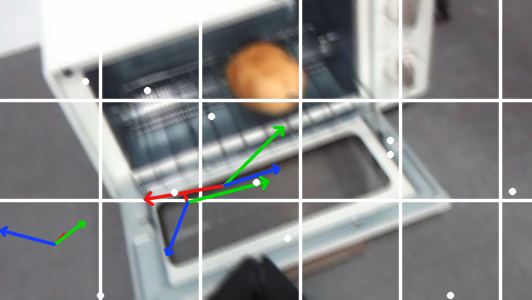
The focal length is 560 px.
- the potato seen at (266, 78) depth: 0.54 m
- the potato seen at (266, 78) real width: 0.08 m
